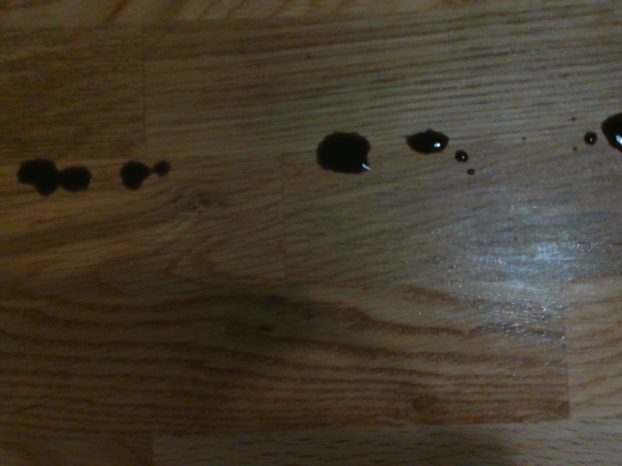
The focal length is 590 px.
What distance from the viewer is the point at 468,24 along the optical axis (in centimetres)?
22.5

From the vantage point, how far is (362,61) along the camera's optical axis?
0.225 m

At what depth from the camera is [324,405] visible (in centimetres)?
21.4

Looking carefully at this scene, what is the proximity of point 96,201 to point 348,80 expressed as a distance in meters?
0.105

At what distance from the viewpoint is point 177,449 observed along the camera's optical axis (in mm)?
214

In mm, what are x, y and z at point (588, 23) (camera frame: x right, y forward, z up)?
(104, 224, 77)

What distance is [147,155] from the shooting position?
0.734 feet

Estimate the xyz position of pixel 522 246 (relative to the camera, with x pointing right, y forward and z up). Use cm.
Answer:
(7.7, 21.8, -0.7)

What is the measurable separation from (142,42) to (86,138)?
0.043m

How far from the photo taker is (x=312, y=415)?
214 mm

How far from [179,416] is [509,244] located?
136mm

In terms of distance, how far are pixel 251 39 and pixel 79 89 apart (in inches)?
2.69

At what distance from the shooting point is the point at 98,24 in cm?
22.8

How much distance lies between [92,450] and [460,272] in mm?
148

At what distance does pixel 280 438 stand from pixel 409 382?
0.167 ft

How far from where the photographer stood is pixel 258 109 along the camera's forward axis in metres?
0.224

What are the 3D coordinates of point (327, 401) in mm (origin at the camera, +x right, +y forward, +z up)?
(5, 214, -63)

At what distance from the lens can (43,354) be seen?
0.218 m
